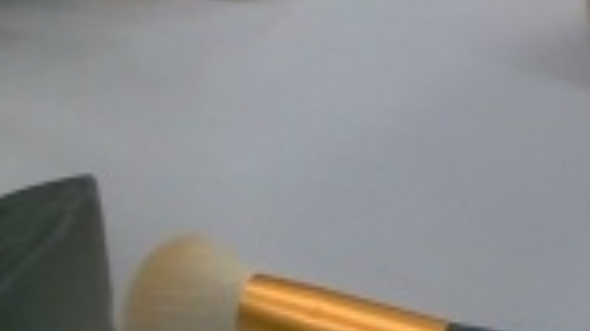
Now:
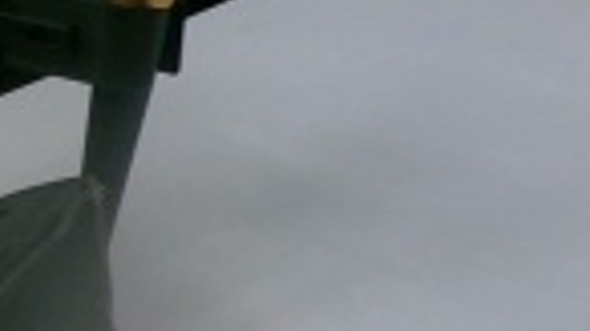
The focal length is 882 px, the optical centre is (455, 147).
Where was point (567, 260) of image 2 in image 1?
[293, 34]
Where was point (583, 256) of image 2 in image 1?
[308, 31]
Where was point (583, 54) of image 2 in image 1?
out of view
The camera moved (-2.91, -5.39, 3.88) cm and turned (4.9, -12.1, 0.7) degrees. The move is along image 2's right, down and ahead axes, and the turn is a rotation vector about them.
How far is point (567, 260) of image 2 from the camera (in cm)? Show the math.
In image 1: (293, 34)
Lens distortion: small
With the camera's turn undone = (293, 34) rotated by (-4.9, 12.1, -0.7) degrees = (481, 112)
Parallax in y = 112 - 260 = -148 px
Pixels from centre = 112 - 147 = -35 px
Depth = (focal length * move down - pixels from centre * move ahead) / parallax = (882 * (-5.39) - (-35) * 3.88) / (-148) = (-4753.98 - (-135.8)) / (-148) = -4618.18 / (-148) = 31.2 cm
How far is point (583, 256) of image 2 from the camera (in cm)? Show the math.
In image 1: (308, 31)
Lens distortion: small
With the camera's turn undone = (308, 31) rotated by (-4.9, 12.1, -0.7) degrees = (495, 109)
Parallax in y = 109 - 256 = -147 px
Pixels from centre = 109 - 147 = -38 px
Depth = (focal length * move down - pixels from centre * move ahead) / parallax = (882 * (-5.39) - (-38) * 3.88) / (-147) = (-4753.98 - (-147.44)) / (-147) = -4606.54 / (-147) = 31.3 cm
